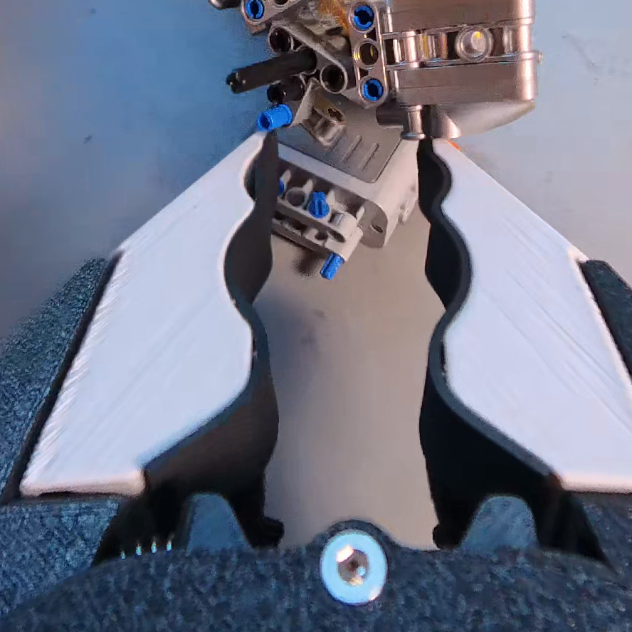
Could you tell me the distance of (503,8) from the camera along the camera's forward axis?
11.0cm

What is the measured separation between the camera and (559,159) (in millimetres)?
209

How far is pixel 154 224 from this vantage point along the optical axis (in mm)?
104

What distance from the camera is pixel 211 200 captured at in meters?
0.108

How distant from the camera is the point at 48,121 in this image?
0.733 ft

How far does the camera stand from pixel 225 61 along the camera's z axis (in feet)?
0.755

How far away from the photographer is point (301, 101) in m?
0.154
